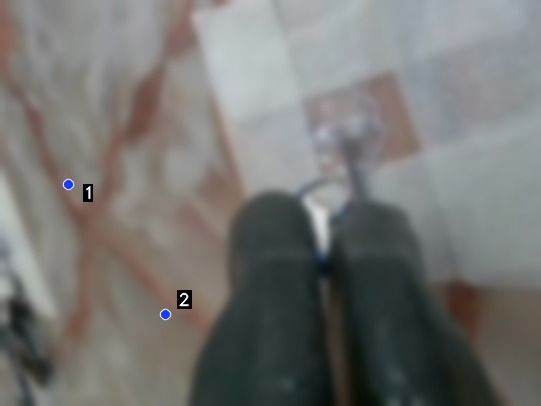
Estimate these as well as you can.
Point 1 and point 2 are 8.8 centimeters apart.
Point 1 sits 26.7 centimeters from the camera.
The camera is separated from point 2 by 23.6 centimeters.
